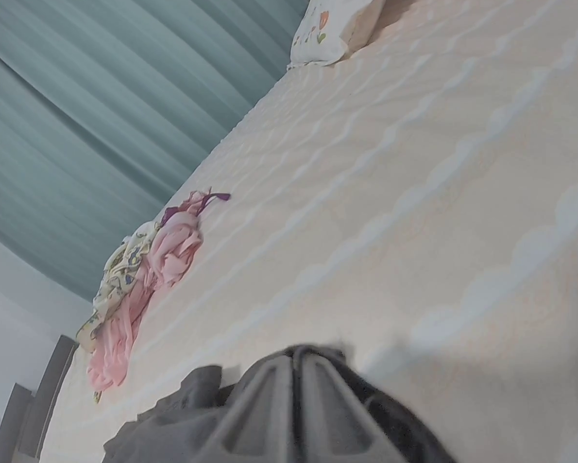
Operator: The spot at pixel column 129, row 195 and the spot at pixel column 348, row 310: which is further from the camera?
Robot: the spot at pixel column 129, row 195
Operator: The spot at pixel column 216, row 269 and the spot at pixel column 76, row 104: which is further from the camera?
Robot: the spot at pixel column 76, row 104
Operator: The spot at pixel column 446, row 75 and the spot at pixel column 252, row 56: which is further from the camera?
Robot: the spot at pixel column 252, row 56
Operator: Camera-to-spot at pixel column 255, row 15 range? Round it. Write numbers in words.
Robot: one hundred eleven centimetres
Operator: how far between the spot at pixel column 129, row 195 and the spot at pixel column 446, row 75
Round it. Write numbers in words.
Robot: one hundred ninety-three centimetres
